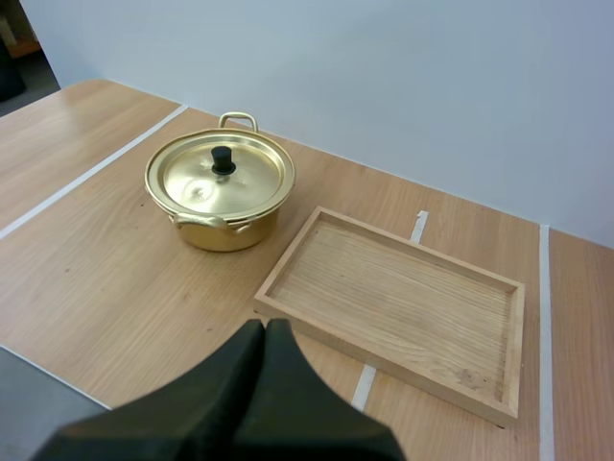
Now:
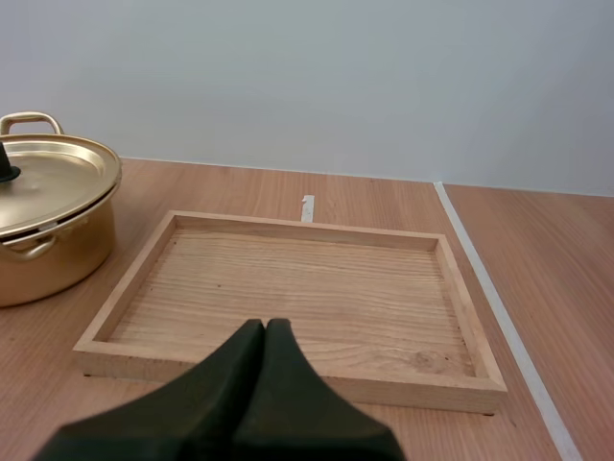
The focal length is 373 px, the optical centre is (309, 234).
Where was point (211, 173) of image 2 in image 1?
[351, 170]
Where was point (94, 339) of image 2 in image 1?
[265, 294]
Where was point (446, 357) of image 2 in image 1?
[484, 379]
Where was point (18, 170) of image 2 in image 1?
[234, 166]
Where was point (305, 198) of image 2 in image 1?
[420, 213]
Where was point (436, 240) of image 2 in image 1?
[516, 288]
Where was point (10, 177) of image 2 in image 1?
[229, 171]
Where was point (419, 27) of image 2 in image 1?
[569, 97]
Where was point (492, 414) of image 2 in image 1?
[503, 427]
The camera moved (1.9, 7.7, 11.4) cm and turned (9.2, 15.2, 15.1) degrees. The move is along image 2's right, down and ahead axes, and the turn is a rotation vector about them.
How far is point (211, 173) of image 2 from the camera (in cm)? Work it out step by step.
Same point in image 1: (351, 170)
Lens distortion: small
With the camera's turn undone = (351, 170) rotated by (-9.2, -15.2, -15.1) degrees = (242, 234)
Disparity in y = 234 − 173 = 61 px
Pixels from centre = 234 − 234 = 0 px
Depth = (focal length × move down − pixels from centre × move ahead) ÷ disparity = (373 × 7.7 − 0 × 11.4) ÷ 61 = (2872.1 − 0) ÷ 61 = 2872.1 ÷ 61 = 47.1 cm
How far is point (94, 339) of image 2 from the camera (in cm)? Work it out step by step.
Same point in image 1: (265, 294)
Lens distortion: small
With the camera's turn undone = (265, 294) rotated by (-9.2, -15.2, -15.1) degrees = (184, 388)
Disparity in x = 184 − 94 = 90 px
Pixels from centre = 184 − 309 = -125 px
Depth = (focal length × move right − pixels from centre × move ahead) ÷ disparity = (373 × 1.9 − (-125) × 11.4) ÷ 90 = (708.7 − (-1425)) ÷ 90 = 2133.7 ÷ 90 = 23.7 cm
